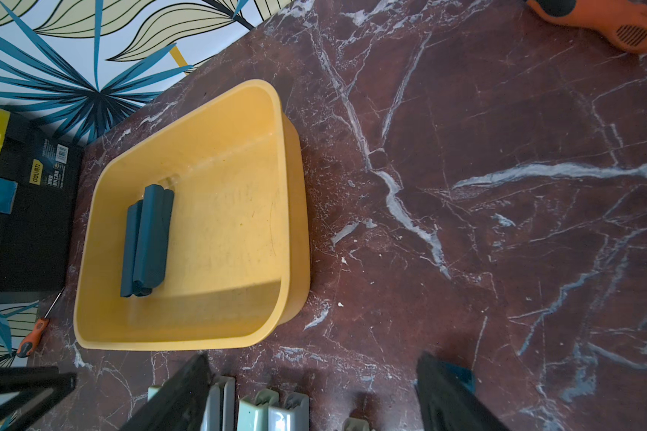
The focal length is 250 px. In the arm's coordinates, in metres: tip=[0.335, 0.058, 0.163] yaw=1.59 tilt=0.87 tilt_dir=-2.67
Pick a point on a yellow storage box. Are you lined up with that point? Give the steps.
Yellow storage box: at (224, 156)
Going straight down, the gripper lands at: (390, 333)
Offset right in the picture: about -0.214 m
Offset up in the picture: about 0.212 m
Picture right, in the arm's axes = (cos(yaw), sin(yaw)) = (cos(1.59), sin(1.59)) = (-0.019, 1.000)
Picture up, in the arm's axes = (-sin(yaw), cos(yaw)) = (-1.000, -0.019)
Move = offset right * picture right + offset up * picture up = -0.214 * (-0.019, 1.000) + 0.212 * (-1.000, -0.019) = (-0.208, -0.218) m
New position = tip + move = (0.335, 0.058) + (-0.208, -0.218) = (0.127, -0.160) m
Length of the move = sqrt((-0.208)^2 + (-0.218)^2) = 0.301 m
Lined up (within 0.02 m)? 0.301 >= 0.02, so no
